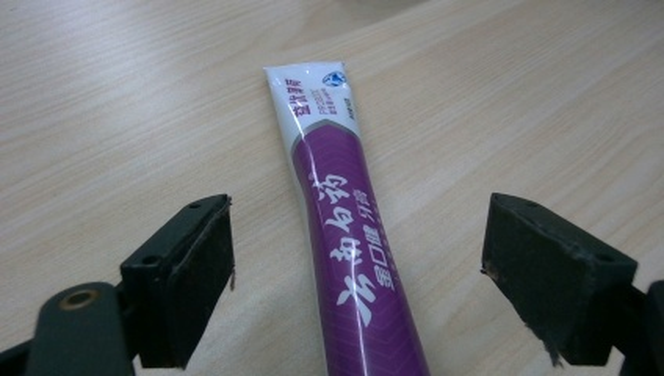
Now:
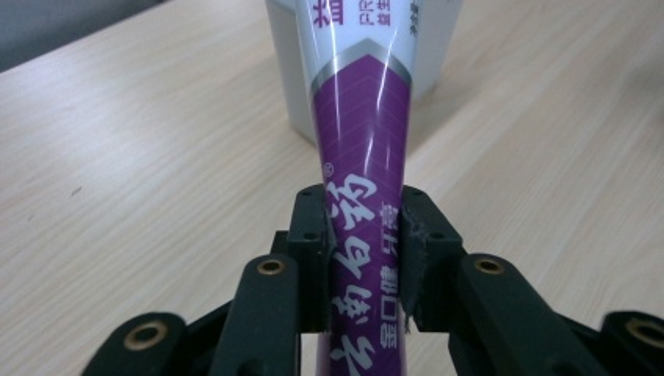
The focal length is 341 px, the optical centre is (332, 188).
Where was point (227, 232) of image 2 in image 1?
[205, 40]
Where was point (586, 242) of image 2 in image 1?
[605, 94]
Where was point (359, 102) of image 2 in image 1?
moved
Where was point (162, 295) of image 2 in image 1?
[122, 77]
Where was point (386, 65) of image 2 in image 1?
moved
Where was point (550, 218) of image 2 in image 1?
[566, 71]
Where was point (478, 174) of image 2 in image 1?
[490, 28]
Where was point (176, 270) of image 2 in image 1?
[142, 60]
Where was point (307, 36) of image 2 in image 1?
moved
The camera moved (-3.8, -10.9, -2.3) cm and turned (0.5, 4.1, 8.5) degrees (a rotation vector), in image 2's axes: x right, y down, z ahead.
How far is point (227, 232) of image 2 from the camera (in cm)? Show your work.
Same point in image 1: (205, 40)
Lens distortion: small
With the camera's turn undone = (205, 40) rotated by (-0.5, -4.1, -8.5) degrees = (156, 62)
Parallax in y = 62 − 232 = -170 px
Pixels from centre = 62 − 188 = -126 px
Depth = (focal length × move down − pixels from centre × move ahead) ÷ parallax = (341 × (-10.9) − (-126) × (-2.3)) ÷ (-170) = (-3716.9 − 289.8) ÷ (-170) = -4006.7 ÷ (-170) = 23.6 cm
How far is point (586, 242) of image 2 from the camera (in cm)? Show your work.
Same point in image 1: (605, 94)
Lens distortion: small
With the camera's turn undone = (605, 94) rotated by (-0.5, -4.1, -8.5) degrees = (551, 66)
Parallax in y = 66 − 242 = -176 px
Pixels from centre = 66 − 188 = -122 px
Depth = (focal length × move down − pixels from centre × move ahead) ÷ parallax = (341 × (-10.9) − (-122) × (-2.3)) ÷ (-176) = (-3716.9 − 280.6) ÷ (-176) = -3997.5 ÷ (-176) = 22.7 cm
